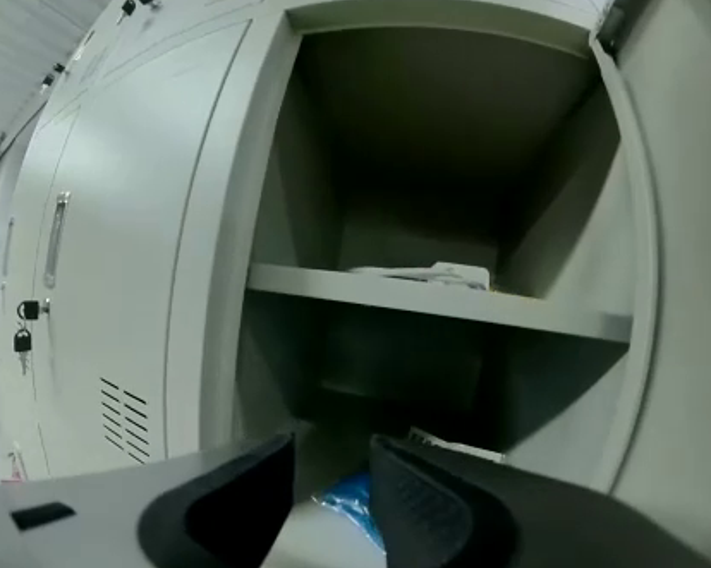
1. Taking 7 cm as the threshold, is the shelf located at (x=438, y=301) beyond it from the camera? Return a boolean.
true
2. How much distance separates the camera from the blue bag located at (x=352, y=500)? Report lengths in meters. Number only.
0.185
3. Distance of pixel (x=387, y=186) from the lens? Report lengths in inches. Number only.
21.5
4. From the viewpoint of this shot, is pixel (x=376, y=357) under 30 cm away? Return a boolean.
false
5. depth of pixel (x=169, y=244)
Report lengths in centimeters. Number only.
14.3
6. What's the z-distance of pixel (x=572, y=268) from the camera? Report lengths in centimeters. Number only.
24.1
